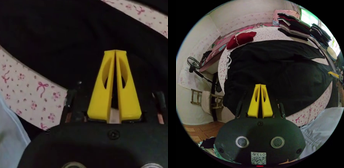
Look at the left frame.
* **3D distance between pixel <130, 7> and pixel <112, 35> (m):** 0.10
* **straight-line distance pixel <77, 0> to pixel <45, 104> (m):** 0.25
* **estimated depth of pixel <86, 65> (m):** 0.21
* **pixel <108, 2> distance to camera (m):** 0.20
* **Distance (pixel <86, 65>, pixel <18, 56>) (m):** 0.17
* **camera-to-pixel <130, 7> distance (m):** 0.19
